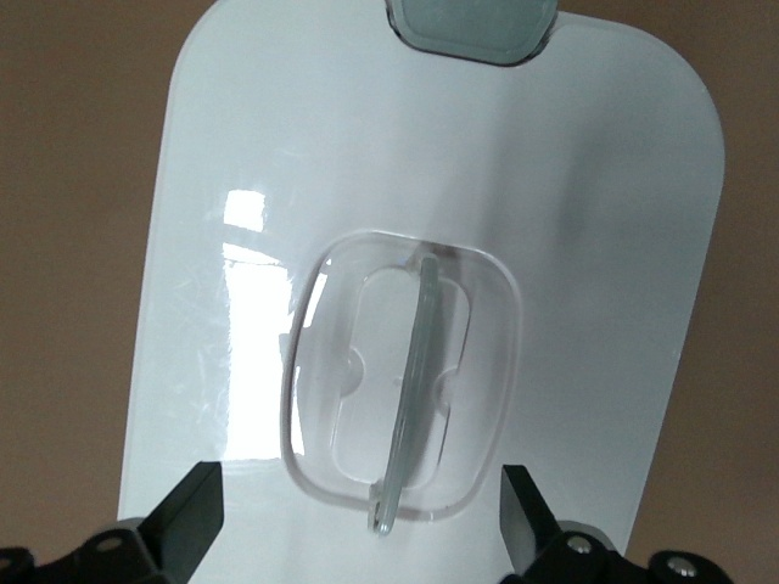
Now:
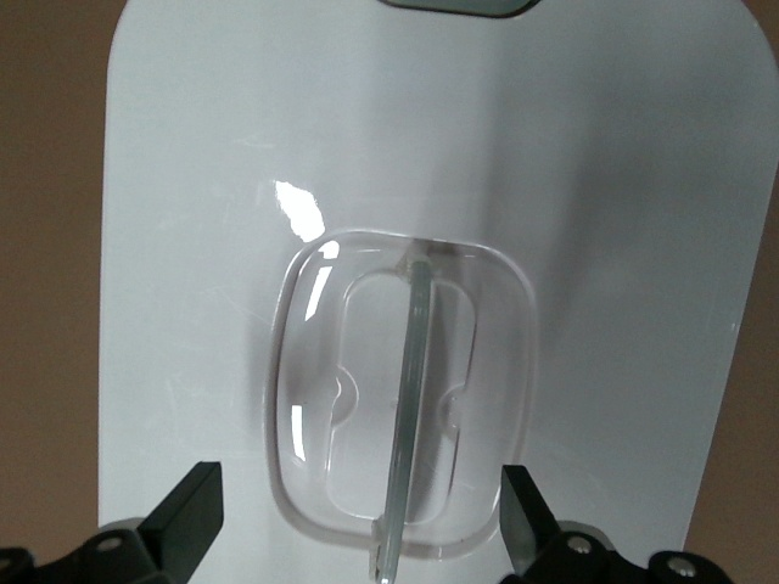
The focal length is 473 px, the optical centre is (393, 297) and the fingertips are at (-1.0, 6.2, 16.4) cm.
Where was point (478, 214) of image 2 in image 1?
[479, 225]
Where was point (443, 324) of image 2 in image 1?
[442, 314]
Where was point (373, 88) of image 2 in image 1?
[397, 115]
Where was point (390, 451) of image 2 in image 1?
[392, 425]
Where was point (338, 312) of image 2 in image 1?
[354, 299]
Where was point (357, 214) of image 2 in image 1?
[375, 218]
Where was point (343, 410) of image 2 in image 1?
[351, 385]
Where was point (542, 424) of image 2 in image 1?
[520, 412]
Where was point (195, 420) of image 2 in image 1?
[220, 389]
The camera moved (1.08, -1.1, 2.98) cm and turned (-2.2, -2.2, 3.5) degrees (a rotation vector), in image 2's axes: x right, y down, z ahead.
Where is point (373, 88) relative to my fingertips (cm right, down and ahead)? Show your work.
Match in image 1: (397, 115)
Lens distortion: small
With the camera's turn undone = (397, 115) rotated by (2.2, 2.2, -3.5) degrees = (404, 93)
Shift in x = 404 - 373 = 31 px
Pixels from centre = 404 - 393 = 11 px
Depth = (focal length * move right - pixels from centre * move ahead) / shift = (473 * 1.08 - 11 * 2.98) / 31 = (510.84 - 32.78) / 31 = 478.06 / 31 = 15.4 cm
Right of the camera = (x - centre x) * depth / focal length = (373 - 393) * 15.4 / 473 = -0.7 cm
Down from the camera = (y - centre y) * depth / focal length = (88 - 297) * 15.4 / 473 = -6.8 cm
From the fingertips = (right, down, depth) - fingertips = (-0.7, -6.8, 15.4) - (-1.0, 6.2, 16.4) = (0.3, -13.0, -1.0) cm
Is that point where the fingertips would close? no
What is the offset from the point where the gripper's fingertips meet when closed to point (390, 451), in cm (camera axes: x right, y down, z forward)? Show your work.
Match in image 1: (392, 425)
Lens distortion: small
With the camera's turn undone = (392, 425) rotated by (2.2, 2.2, -3.5) degrees = (417, 405)
Shift in y = 405 - 451 = -46 px
Pixels from centre = 405 - 297 = 108 px
Depth = (focal length * move down - pixels from centre * move ahead) / shift = (473 * (-1.1) - 108 * 2.98) / (-46) = (-520.3 - 321.84) / (-46) = -842.14 / (-46) = 18.3 cm
Right of the camera = (x - centre x) * depth / focal length = (390 - 393) * 18.3 / 473 = -0.1 cm
Down from the camera = (y - centre y) * depth / focal length = (451 - 297) * 18.3 / 473 = 6.0 cm
From the fingertips = (right, down, depth) - fingertips = (-0.1, 6.0, 18.3) - (-1.0, 6.2, 16.4) = (0.9, -0.2, 1.9) cm
Is that point where the fingertips would close? no
